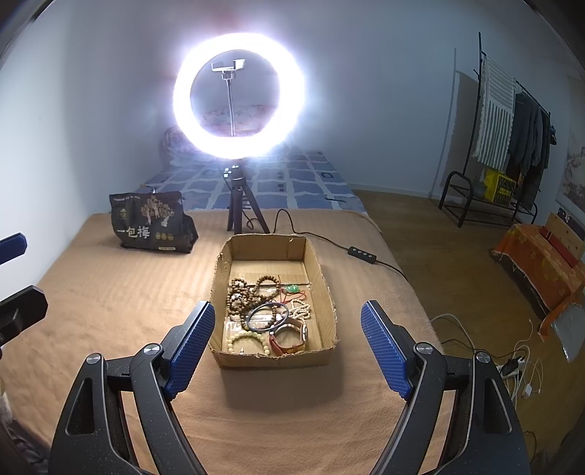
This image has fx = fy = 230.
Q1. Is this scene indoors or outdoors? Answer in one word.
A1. Indoors

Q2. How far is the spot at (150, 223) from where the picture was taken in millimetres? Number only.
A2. 463

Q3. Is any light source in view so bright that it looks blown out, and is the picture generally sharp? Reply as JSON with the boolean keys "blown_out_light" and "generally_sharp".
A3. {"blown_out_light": true, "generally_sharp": true}

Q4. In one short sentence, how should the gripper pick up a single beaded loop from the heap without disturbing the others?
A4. Pinch one exposed edge gently and lift slowly, checking that it isn't tangled with the rest.

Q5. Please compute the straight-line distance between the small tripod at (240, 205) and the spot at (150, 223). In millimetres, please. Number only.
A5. 228

